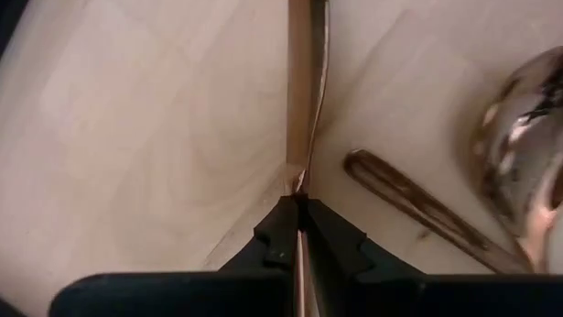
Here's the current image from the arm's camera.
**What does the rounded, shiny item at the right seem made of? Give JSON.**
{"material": "metal"}

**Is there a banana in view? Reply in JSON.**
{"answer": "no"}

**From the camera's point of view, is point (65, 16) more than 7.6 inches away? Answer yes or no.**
no

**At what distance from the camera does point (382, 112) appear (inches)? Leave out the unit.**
4.1

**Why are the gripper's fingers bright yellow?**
They aren't; they're black.

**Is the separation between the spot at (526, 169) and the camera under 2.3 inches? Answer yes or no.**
no

